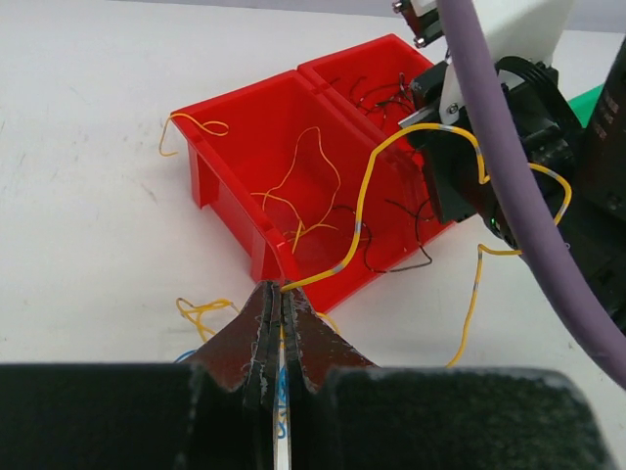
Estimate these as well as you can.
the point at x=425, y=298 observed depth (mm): 350
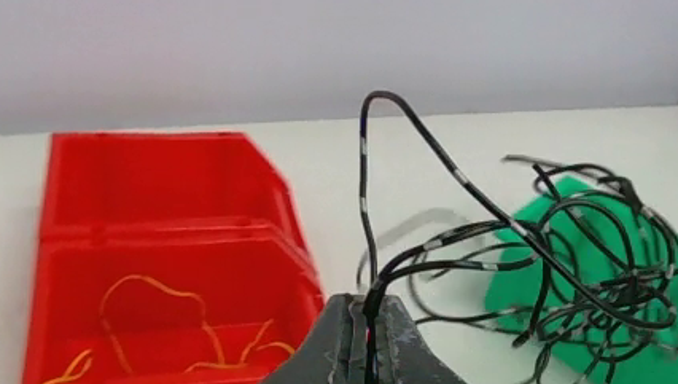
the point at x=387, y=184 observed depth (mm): 659
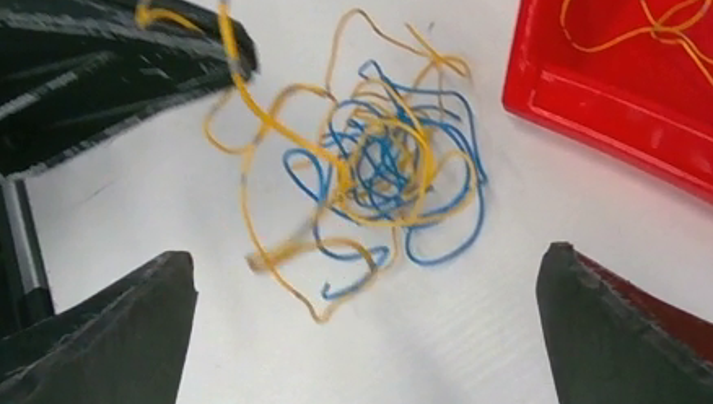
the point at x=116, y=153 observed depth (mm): 449
